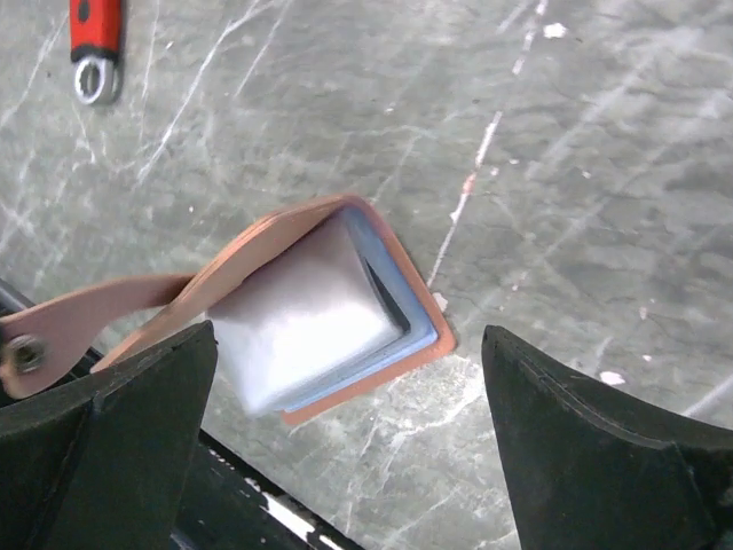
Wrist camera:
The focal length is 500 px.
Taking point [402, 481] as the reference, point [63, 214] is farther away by 10.3 centimetres.
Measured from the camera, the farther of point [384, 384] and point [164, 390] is point [384, 384].
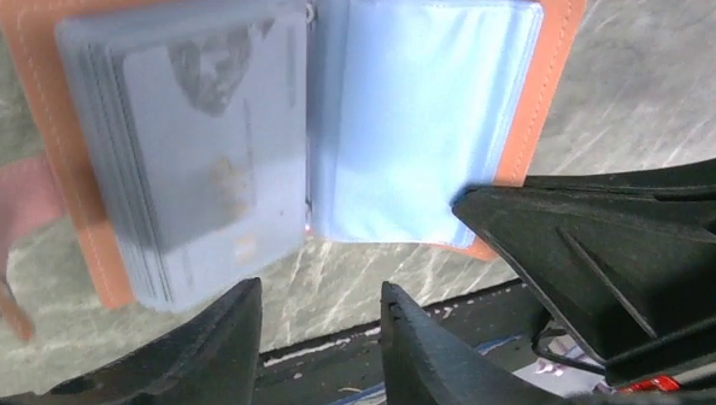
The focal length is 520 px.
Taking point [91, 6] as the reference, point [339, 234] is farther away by 7.9 centimetres.
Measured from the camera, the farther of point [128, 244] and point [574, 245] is point [574, 245].
